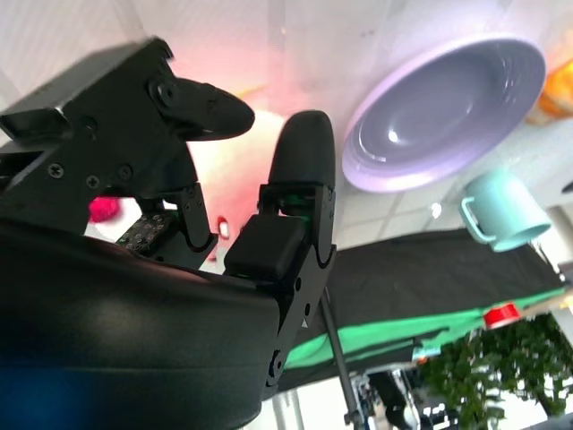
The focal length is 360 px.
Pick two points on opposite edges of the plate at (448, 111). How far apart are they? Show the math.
True span ≈ 18.3 cm
Edges: (343, 153), (544, 76)
Span in the image = √((544 - 343)² + (153 - 76)²) = 215 px
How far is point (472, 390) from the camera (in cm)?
385.2
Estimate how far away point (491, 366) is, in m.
3.805
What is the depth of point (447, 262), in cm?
97.0
